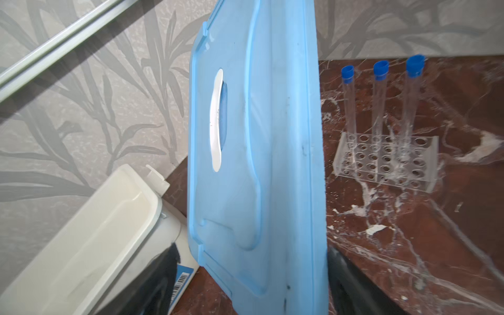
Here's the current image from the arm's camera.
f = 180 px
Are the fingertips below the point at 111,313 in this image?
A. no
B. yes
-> A.
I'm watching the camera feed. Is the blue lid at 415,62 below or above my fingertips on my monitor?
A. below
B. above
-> B.
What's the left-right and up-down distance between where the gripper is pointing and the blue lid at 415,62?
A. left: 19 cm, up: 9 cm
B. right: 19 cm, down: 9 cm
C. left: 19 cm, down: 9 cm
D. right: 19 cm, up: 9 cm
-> D.
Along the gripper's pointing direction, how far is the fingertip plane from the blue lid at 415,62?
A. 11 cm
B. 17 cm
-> B.
